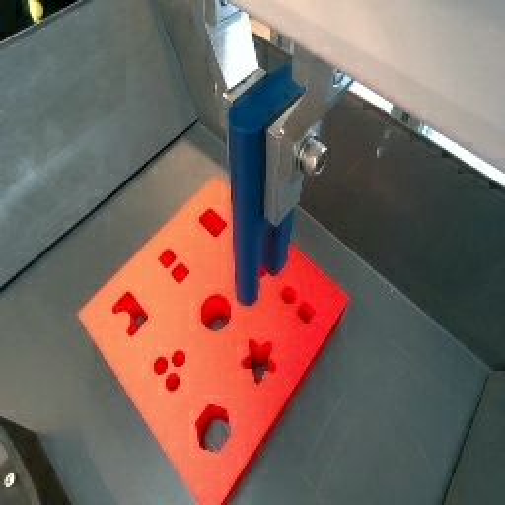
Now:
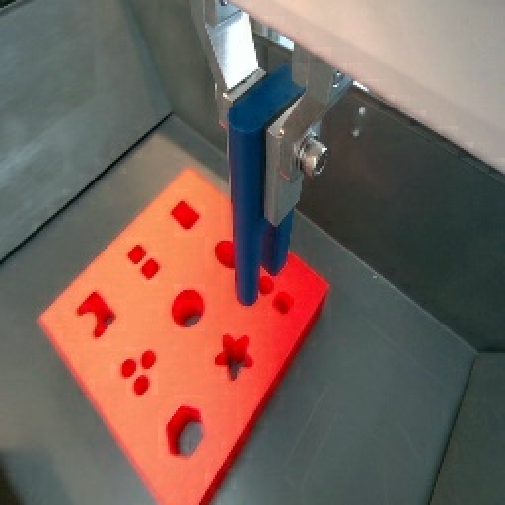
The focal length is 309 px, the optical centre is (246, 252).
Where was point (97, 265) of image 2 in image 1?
[130, 266]
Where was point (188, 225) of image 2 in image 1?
[215, 233]
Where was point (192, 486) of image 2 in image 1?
[220, 479]
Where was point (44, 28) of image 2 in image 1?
[83, 38]
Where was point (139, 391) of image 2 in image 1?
[170, 388]
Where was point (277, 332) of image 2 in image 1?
[299, 340]
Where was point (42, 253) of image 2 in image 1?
[75, 251]
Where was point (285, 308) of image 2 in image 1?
[307, 318]
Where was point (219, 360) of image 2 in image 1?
[245, 363]
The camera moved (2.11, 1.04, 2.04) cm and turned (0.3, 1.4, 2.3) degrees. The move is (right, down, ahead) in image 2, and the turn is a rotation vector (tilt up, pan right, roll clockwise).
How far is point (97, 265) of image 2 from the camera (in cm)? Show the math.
In image 1: (130, 266)
Lens distortion: small
Without the rotation = (130, 266) rotated by (-0.3, -1.4, -2.3) degrees = (122, 273)
Disparity in x = 122 − 97 = 25 px
Pixels from centre = 122 − 246 = -124 px
Depth = (focal length × move right − pixels from centre × move ahead) / disparity = (309 × 2.11 − (-124) × 2.04) / 25 = (651.99 − (-252.96)) / 25 = 904.95 / 25 = 36.2 cm
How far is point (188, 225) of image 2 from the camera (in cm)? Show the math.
In image 1: (215, 233)
Lens distortion: small, but non-square pixels can throw off triangulation
Depth ≈ 40.4 cm
